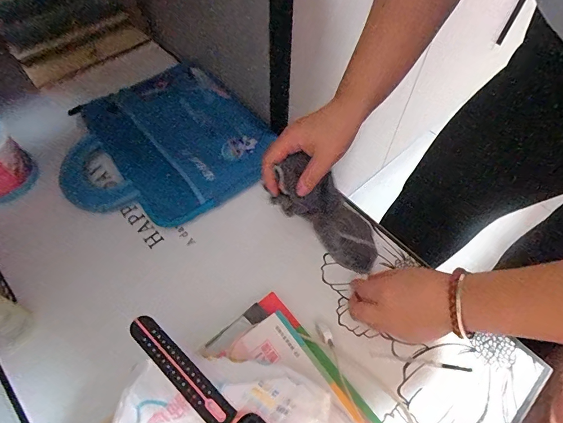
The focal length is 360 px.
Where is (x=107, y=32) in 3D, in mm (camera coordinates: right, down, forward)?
(-304, -312, 644)

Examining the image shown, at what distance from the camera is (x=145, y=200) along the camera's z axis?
0.497 m

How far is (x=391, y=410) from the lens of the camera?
378 millimetres

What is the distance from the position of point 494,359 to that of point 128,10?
2.501 feet

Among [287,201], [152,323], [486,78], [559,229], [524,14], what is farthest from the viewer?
[486,78]

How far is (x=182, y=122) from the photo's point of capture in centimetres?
56.0

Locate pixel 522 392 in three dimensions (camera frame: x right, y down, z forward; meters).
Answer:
(0.260, 0.195, 0.384)

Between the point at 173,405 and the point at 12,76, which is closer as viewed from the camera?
the point at 173,405

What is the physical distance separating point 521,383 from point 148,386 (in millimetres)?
382

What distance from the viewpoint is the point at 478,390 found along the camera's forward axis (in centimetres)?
38.5

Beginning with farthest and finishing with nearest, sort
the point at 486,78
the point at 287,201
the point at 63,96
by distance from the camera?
the point at 486,78 → the point at 63,96 → the point at 287,201

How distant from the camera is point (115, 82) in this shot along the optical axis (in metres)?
0.690

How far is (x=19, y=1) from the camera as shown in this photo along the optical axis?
0.526 metres

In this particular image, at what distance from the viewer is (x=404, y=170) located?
1193mm

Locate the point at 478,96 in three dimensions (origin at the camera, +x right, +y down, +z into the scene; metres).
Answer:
(0.285, -0.166, 0.517)

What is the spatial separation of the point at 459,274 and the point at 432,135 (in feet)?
2.997

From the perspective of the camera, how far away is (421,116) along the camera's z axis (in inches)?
44.99

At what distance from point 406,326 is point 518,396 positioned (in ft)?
0.472

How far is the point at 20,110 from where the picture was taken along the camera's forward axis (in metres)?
0.541

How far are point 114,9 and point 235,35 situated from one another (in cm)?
25.4

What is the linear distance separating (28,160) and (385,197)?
0.990m

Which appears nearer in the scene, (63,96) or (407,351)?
(407,351)

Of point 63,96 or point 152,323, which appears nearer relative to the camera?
point 152,323
